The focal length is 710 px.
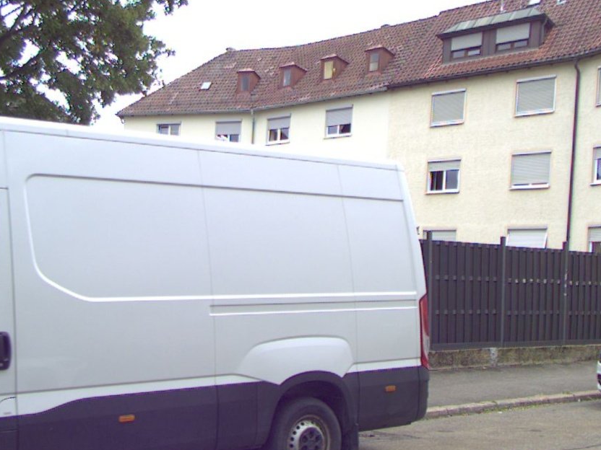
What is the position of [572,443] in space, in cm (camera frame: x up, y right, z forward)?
(-210, 266, 739)

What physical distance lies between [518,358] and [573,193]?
16011 mm

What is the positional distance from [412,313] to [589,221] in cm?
2347

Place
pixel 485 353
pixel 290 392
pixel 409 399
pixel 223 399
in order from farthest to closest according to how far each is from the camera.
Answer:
pixel 485 353, pixel 409 399, pixel 290 392, pixel 223 399

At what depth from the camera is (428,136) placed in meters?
31.9

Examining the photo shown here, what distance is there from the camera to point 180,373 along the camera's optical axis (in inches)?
188

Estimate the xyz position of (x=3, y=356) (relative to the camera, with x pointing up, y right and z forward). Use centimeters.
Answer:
(-75, -177, 401)

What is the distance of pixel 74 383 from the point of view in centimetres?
430

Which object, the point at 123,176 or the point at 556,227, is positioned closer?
the point at 123,176

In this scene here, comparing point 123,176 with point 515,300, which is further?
point 515,300

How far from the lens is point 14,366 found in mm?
4056

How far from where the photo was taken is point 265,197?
5.52m

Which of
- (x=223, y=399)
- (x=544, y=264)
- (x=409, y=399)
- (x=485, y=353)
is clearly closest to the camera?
(x=223, y=399)

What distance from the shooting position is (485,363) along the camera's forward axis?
13239mm

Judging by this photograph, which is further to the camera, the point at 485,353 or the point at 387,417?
the point at 485,353

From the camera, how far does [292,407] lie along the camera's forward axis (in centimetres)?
536

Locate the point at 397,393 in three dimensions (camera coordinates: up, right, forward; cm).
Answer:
(-137, 80, 607)

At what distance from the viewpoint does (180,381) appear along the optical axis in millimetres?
4761

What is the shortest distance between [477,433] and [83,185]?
5129mm

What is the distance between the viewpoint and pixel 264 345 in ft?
17.2

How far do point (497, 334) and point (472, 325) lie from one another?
0.76 metres

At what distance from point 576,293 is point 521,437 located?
8.30m

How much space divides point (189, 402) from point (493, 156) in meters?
27.2
